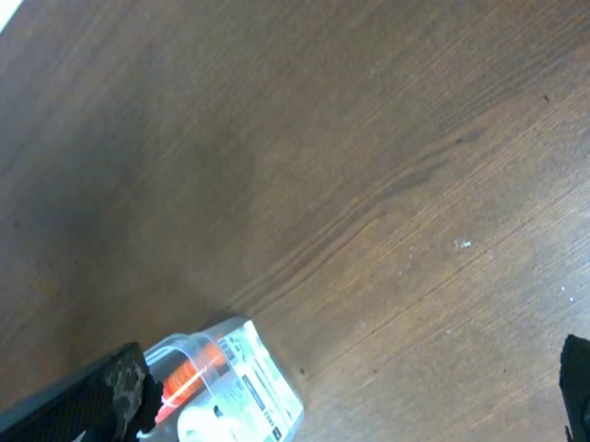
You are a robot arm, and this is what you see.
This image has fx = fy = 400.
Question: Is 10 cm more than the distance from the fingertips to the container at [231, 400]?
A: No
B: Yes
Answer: A

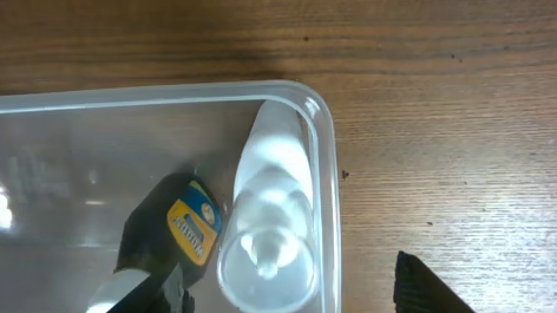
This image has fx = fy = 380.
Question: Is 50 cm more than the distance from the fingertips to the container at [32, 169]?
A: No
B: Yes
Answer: B

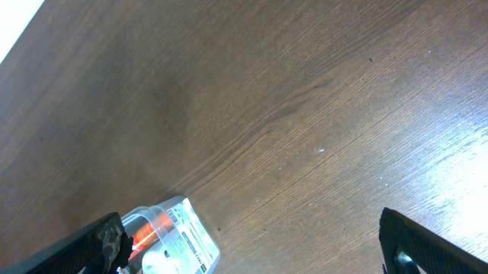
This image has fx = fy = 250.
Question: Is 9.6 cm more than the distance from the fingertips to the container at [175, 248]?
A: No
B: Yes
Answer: A

